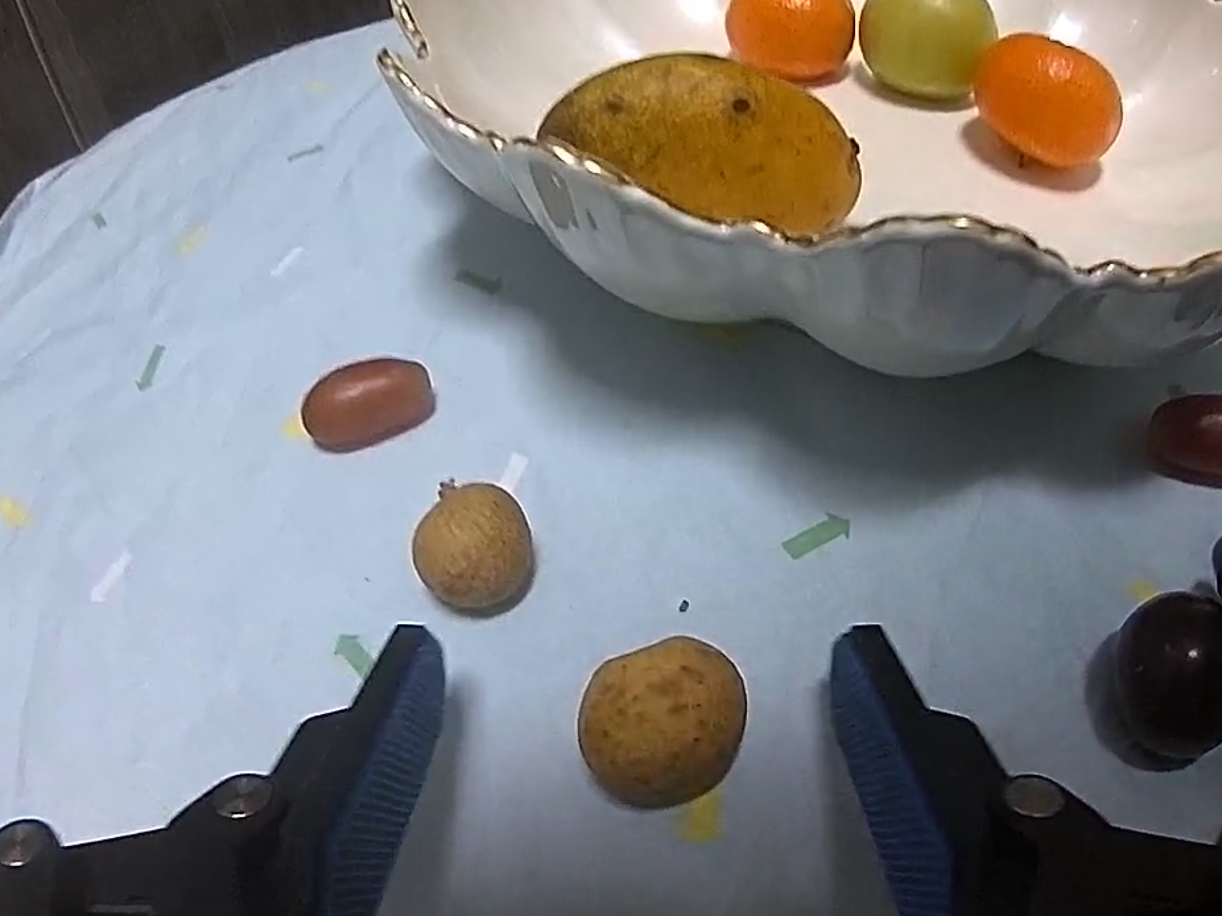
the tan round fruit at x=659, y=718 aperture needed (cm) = 2.7
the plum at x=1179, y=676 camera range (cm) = 10.4
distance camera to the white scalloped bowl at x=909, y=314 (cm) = 12.1
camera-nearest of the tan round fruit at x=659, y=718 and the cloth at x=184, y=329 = tan round fruit
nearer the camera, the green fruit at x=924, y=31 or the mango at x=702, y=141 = mango
